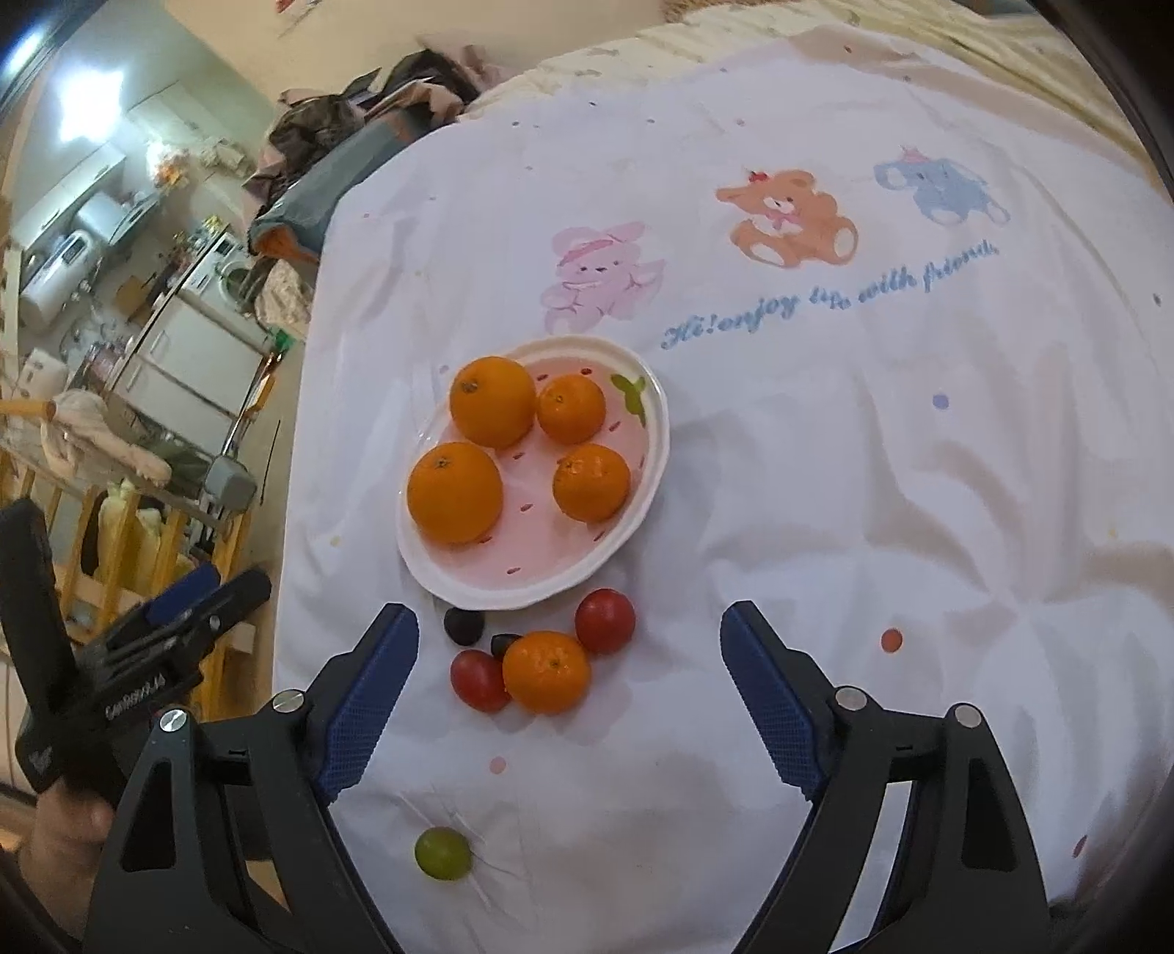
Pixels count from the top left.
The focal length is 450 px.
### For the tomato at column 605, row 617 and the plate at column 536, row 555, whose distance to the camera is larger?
the plate

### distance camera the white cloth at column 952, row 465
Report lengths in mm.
about 167 mm

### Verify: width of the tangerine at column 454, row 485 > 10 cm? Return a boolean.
false

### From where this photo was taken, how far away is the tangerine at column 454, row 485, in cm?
about 26.2 cm

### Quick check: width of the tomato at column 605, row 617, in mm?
about 30 mm

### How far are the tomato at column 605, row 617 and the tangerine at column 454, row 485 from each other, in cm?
about 11.8 cm

